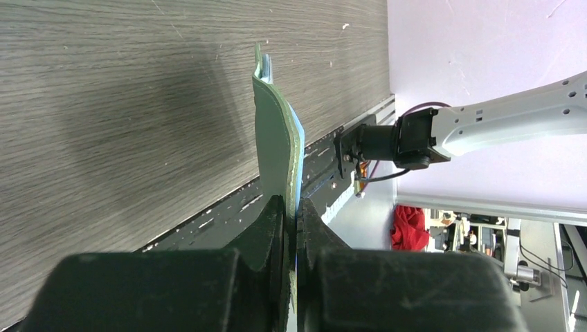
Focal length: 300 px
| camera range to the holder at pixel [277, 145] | 0.14 metres |
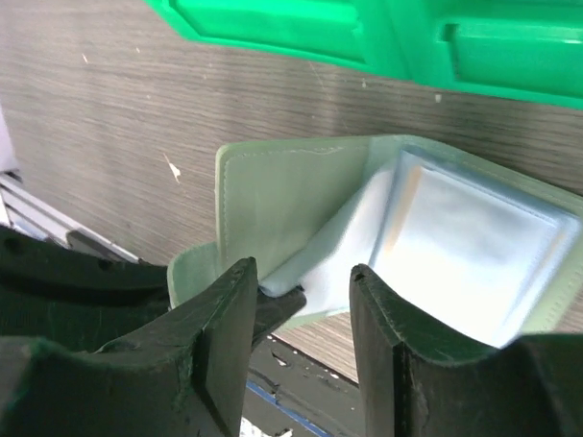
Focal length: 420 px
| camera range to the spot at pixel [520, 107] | 0.15 metres |
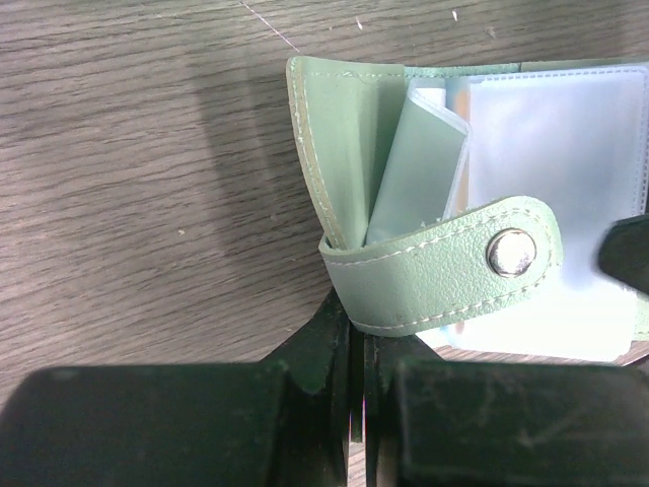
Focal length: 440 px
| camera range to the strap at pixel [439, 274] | 0.08 metres |
